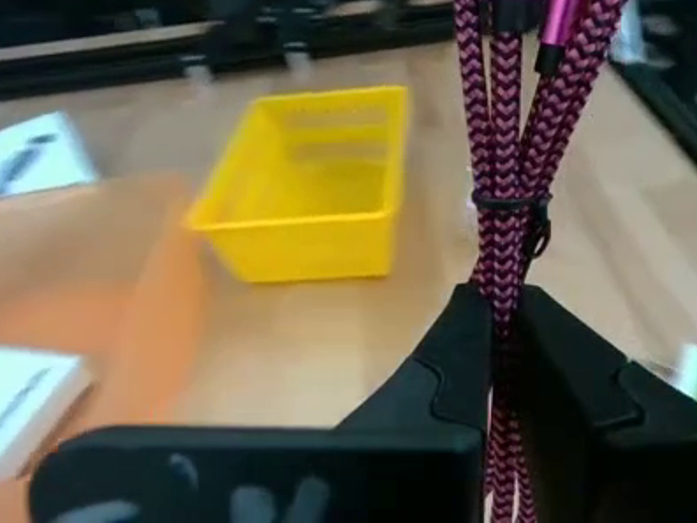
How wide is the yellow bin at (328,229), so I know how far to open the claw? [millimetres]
116
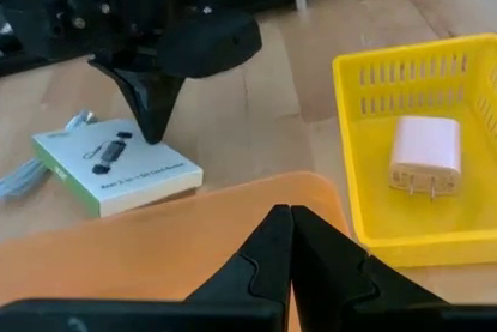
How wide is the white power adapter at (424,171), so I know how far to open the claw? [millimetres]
40
